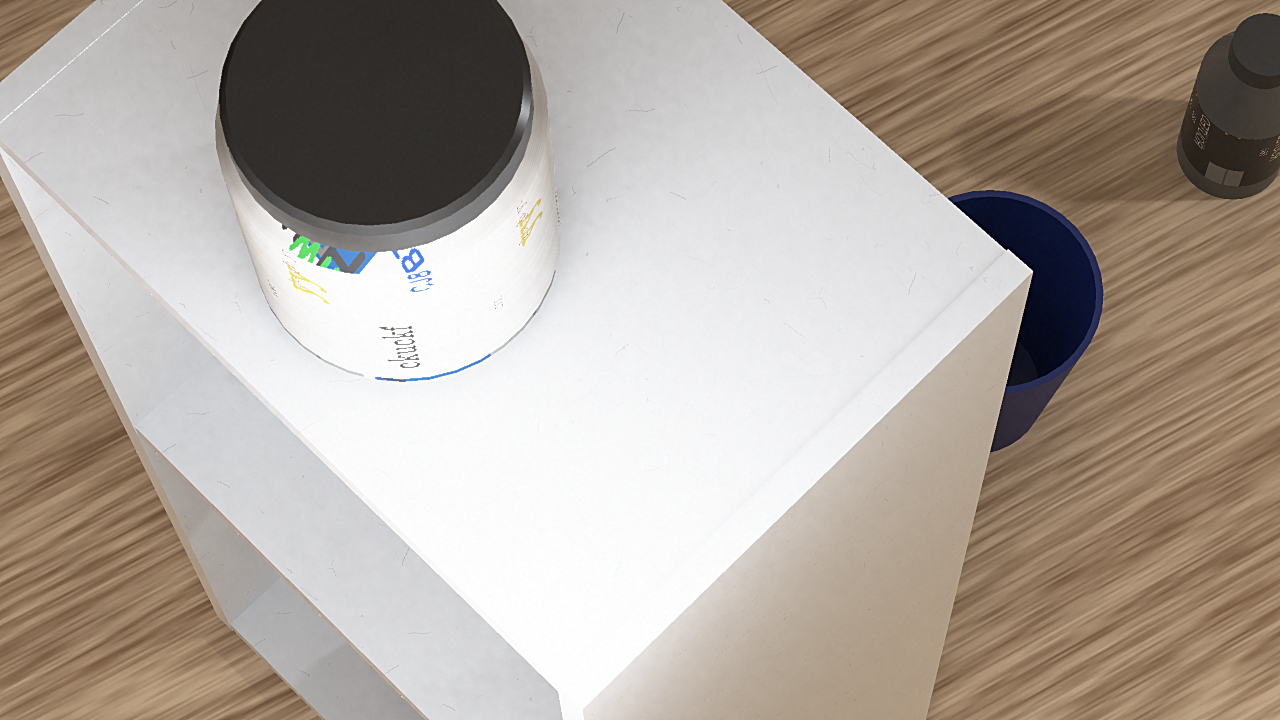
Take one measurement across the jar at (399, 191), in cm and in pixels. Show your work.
True span ≈ 8.9 cm
Opposite edges: (228, 191), (556, 191)
Span in pixels = 556 - 228 = 328 px
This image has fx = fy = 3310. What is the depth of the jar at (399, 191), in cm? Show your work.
Distance = focal length * true span / span in pixels = 3310 * 8.9 / 328 = 89.8 cm
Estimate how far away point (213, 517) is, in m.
1.332
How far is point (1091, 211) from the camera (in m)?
1.513
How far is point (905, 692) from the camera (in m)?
1.313
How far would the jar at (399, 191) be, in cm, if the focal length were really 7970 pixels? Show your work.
Distance = focal length * true span / span in pixels = 7970 * 8.9 / 328 = 216.3 cm
